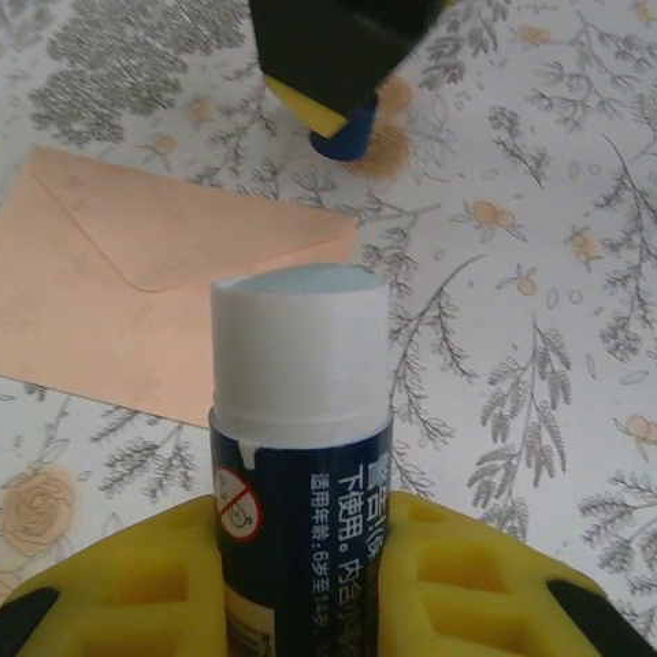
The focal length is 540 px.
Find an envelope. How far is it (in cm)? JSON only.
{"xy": [78, 297], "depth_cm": 22.7}
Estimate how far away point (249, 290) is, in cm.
6.3
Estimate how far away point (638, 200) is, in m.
0.265
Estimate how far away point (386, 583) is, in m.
0.067
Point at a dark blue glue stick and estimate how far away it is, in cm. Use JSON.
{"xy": [301, 418], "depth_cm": 6.3}
